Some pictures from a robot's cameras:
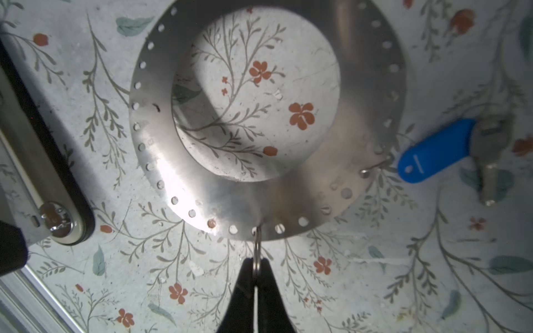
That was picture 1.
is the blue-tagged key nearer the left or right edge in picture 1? Right.
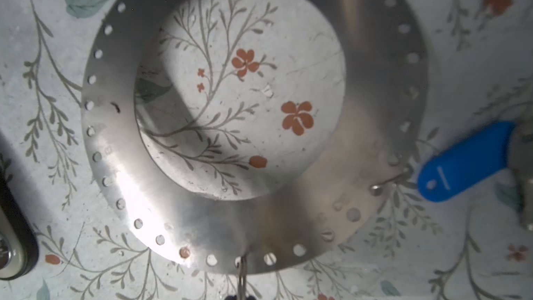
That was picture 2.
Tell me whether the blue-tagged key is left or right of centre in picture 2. Right.
